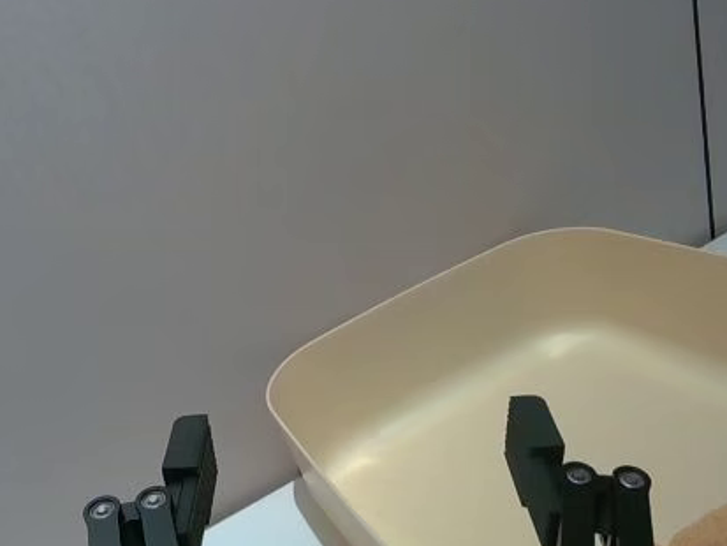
So is the spot at <497, 254> further from the camera than 8 inches, would you say?
Answer:
yes
The spot at <178, 372> and the spot at <569, 245>: which is further from the camera? Tell me briefly.
Answer:
Probably the spot at <569, 245>.
Tell me which of the spot at <472, 43> and the spot at <199, 254> sits nearer to the lens. Answer in a sentence.
Answer:
The spot at <199, 254> is the nearer one.
How much distance separates the camera from the spot at <419, 261>, in inches? Tell me briefly.
Answer:
About 17.6 inches.
Can you tell if the spot at <250, 372> is more than 30 inches away from the camera?
Answer:
no
How far apart, point to point, are the spot at <199, 254> and the spot at <178, 372>, in inches? Tell me briefly.
Answer:
Around 2.6 inches.
